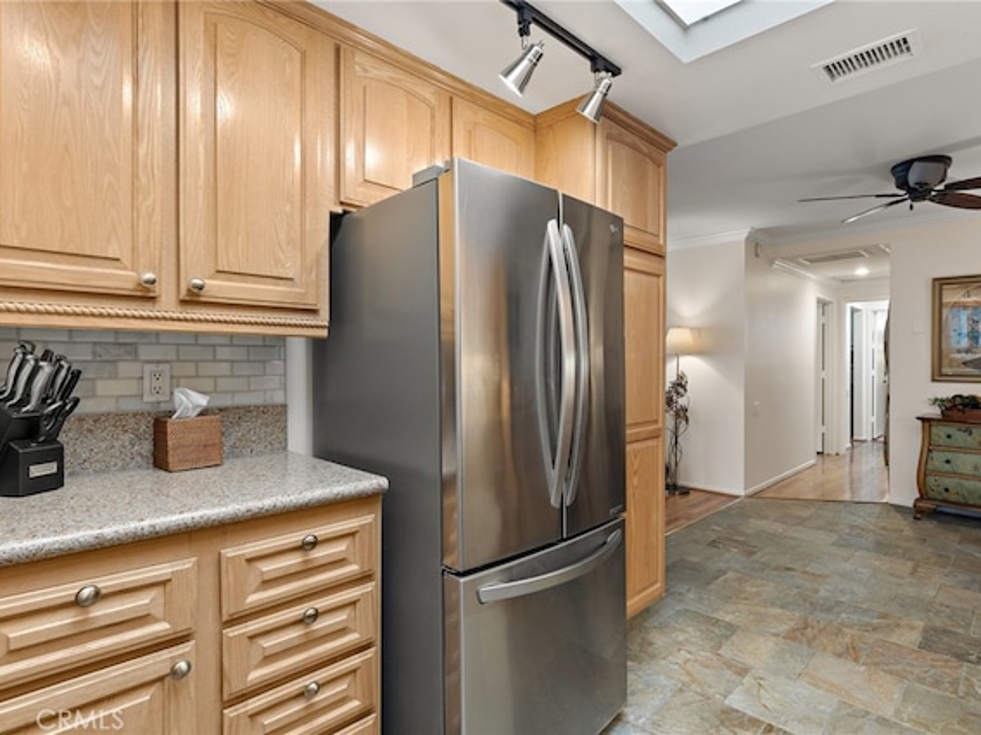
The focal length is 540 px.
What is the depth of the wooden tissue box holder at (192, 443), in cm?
165.1
